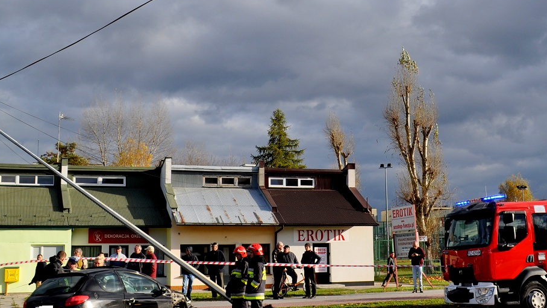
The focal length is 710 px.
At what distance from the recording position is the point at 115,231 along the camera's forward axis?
32827 millimetres

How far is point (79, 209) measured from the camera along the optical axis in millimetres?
33145

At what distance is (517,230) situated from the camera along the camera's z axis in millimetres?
16155

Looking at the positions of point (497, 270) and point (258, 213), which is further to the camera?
point (258, 213)

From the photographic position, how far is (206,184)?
119ft

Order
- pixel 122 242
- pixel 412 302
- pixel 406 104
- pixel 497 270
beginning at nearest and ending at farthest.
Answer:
pixel 497 270 < pixel 412 302 < pixel 122 242 < pixel 406 104

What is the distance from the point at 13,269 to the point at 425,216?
1033 inches

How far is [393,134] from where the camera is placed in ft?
158

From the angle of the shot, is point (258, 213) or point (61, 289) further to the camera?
point (258, 213)

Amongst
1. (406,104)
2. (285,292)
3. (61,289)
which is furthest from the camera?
(406,104)

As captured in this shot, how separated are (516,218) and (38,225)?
22.4 m

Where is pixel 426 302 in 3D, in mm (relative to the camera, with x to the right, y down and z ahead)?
(4482, 4358, 20438)

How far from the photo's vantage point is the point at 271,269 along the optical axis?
98.0 feet

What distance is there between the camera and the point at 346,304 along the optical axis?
66.6 feet

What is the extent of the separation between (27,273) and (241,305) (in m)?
20.7

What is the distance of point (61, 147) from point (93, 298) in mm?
50640

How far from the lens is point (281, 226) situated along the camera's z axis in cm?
3379

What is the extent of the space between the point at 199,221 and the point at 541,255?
19.0 metres

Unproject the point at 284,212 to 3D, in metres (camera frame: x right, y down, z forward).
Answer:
(0.53, 2.88, 34.58)

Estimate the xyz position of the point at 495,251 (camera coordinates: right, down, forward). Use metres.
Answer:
(5.05, 2.23, 15.85)

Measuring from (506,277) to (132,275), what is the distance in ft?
27.4

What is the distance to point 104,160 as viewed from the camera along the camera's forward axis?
57997 mm
